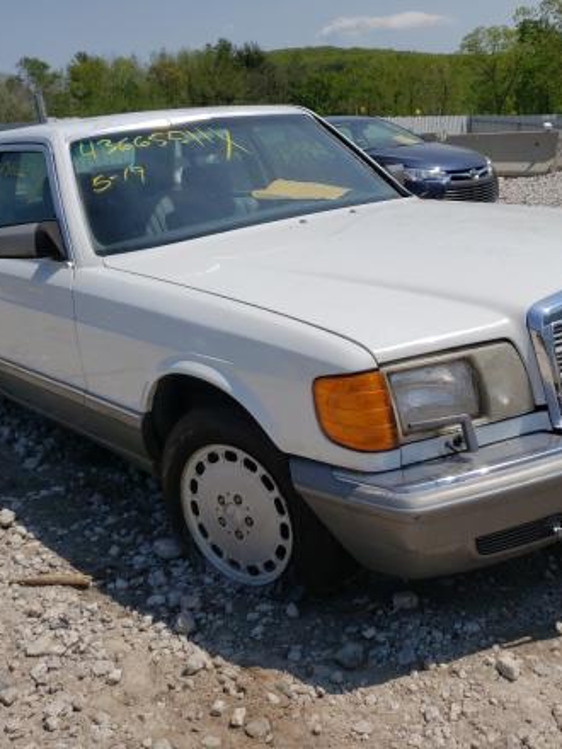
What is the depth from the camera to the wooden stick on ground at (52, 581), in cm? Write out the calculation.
Edges: (14, 578), (92, 582)
Physical span across the line of sight ≈ 30.8 cm
Span in the image = √((92 − 14)² + (582 − 578)²) = 78 px
Focal length ≈ 840 px
Depth = focal length × physical span ÷ span in the image = 840 × 30.8 ÷ 78 = 331.7 cm
